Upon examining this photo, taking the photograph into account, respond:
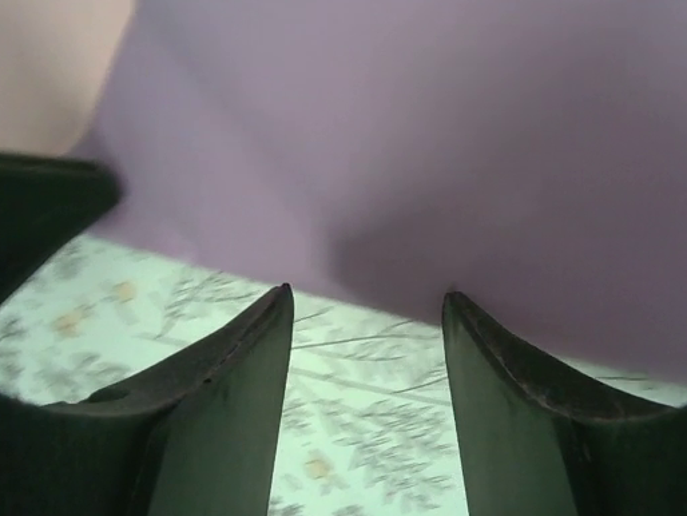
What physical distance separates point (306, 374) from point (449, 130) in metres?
0.102

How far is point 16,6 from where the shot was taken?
0.694 feet

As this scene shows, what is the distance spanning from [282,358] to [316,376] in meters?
0.062

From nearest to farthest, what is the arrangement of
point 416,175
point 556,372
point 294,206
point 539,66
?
point 556,372
point 539,66
point 416,175
point 294,206

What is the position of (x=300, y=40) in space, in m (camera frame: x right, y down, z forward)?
(-0.014, -0.070, 0.167)

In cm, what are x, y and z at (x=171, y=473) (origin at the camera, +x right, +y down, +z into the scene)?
(-2.0, 2.6, 6.4)

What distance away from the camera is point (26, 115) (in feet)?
0.732

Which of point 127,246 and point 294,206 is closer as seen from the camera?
point 294,206

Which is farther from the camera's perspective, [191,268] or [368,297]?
[191,268]

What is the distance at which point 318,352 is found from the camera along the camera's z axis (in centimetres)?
19.2

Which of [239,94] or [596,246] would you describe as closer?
[596,246]

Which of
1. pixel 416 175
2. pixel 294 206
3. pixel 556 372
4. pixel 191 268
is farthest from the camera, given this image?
pixel 191 268

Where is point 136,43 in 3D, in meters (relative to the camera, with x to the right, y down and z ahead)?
(-0.075, -0.079, 0.192)

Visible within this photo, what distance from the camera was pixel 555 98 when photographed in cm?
14.1

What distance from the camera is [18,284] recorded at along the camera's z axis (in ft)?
0.612

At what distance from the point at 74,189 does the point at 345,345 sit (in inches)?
4.38

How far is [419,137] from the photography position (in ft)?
0.521

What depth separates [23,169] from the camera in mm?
178

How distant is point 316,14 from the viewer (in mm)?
162

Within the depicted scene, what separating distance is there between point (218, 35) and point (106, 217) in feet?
0.294

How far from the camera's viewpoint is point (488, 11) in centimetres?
14.2

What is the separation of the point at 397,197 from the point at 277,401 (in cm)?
7.3

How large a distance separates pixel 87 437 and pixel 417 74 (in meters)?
0.135
